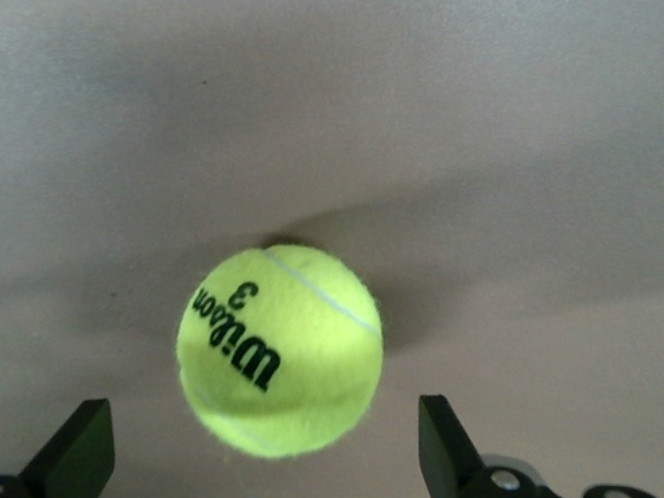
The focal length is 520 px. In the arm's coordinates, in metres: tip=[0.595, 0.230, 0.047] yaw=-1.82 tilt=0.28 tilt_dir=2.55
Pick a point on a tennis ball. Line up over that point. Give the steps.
Tennis ball: pixel (279, 347)
Spot straight below the gripper: (266, 407)
Error right in the image ≈ 0.004 m
Error up in the image ≈ 0.027 m
Image right, in the arm's axes = (cos(yaw), sin(yaw)) = (cos(-1.82), sin(-1.82)) = (-0.247, -0.969)
Image up, in the arm's axes = (-sin(yaw), cos(yaw)) = (0.969, -0.247)
Move = error right × image right + error up × image up = 0.004 × (-0.247, -0.969) + 0.027 × (0.969, -0.247) = (0.025, -0.011) m
New position = tip + move = (0.595, 0.230) + (0.025, -0.011) = (0.620, 0.219) m
Distance to move = √(0.025² + (-0.011)²) = 0.027 m
Lined up before the move (within 0.02 m)? 0.027 ≥ 0.02, so no
